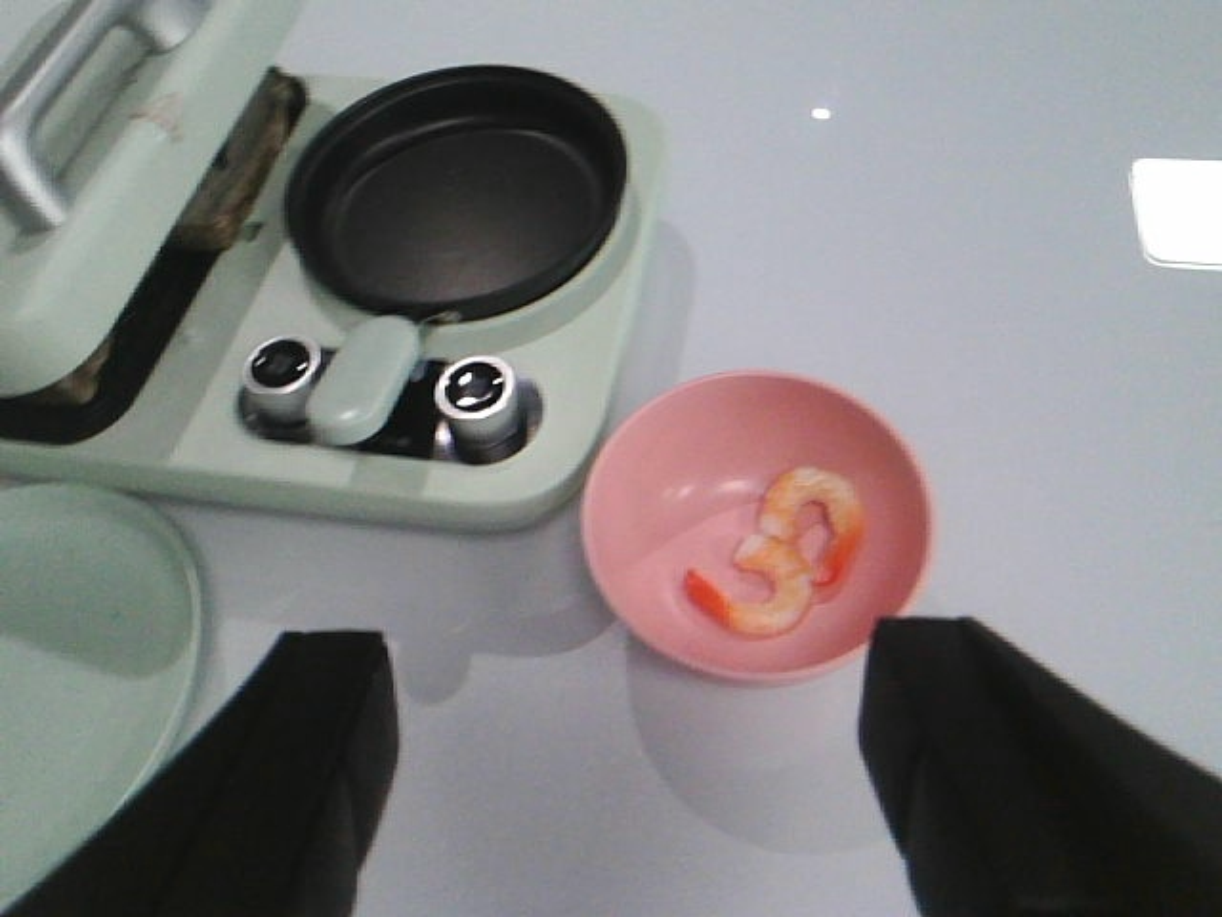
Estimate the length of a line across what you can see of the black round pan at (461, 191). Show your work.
True size ≈ 16.1 cm
Edge pixels: (287, 198), (622, 187)
Size in the image = √((622 − 287)² + (198 − 187)²) = 335 px
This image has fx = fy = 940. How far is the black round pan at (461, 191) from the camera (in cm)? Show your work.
Depth = focal length × true size ÷ size in the image = 940 × 16.1 ÷ 335 = 45.2 cm
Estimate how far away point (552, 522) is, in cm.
43.1
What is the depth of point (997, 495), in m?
0.423
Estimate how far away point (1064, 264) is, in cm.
49.6
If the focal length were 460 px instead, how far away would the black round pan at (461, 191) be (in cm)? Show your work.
Depth = focal length × true size ÷ size in the image = 460 × 16.1 ÷ 335 = 22.1 cm
